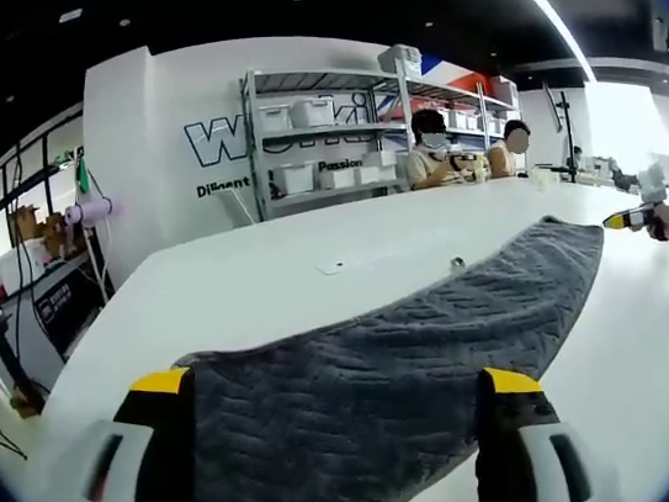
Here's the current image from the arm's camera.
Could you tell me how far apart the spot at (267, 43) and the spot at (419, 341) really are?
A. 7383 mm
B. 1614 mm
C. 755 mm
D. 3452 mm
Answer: D
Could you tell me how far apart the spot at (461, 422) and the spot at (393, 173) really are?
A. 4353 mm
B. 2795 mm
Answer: B
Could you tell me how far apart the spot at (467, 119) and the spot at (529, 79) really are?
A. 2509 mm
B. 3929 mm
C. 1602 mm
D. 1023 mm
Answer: A
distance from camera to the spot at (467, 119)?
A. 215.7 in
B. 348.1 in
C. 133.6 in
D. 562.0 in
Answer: C
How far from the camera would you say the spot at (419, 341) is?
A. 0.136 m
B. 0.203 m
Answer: B
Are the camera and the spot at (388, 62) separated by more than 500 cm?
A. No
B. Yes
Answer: A
